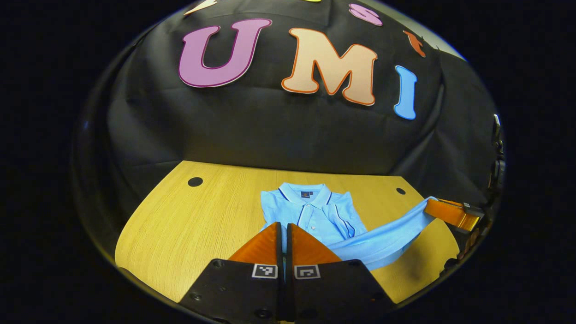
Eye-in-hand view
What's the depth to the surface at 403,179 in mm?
599 millimetres

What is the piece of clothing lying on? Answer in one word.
Table

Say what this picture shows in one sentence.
A wide-angle view over a gripper's orange fingers shows a light blue collared shirt on a wooden table, with one sleeve stretched out to another orange gripper at the right and colourful letters on a black cloth behind.

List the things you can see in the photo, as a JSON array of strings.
["light blue collared shirt", "wooden table", "black cloth backdrop", "colourful letters", "black and orange gripper", "black and white square markers", "orange gripper at the right"]

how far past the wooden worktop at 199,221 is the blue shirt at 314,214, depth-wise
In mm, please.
73 millimetres

